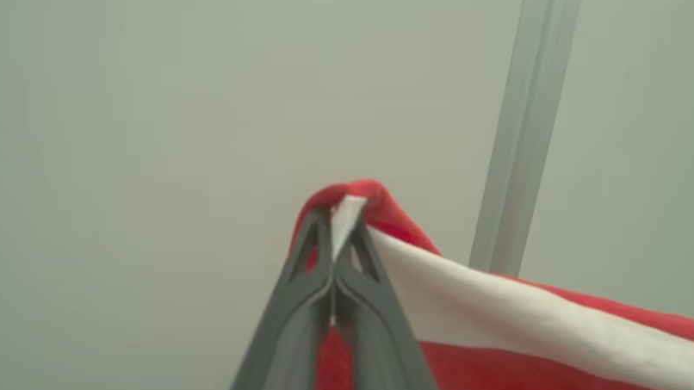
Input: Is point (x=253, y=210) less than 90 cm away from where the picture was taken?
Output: Yes
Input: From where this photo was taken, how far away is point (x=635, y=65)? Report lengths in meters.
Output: It's roughly 0.471 m from the lens.
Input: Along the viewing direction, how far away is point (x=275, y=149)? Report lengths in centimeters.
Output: Depth: 37.3 cm.
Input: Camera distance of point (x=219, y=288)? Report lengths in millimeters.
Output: 385 mm.
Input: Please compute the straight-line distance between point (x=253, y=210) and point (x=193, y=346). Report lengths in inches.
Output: 5.7 in
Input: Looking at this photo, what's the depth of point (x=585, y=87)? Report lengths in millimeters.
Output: Roughly 459 mm from the viewpoint.
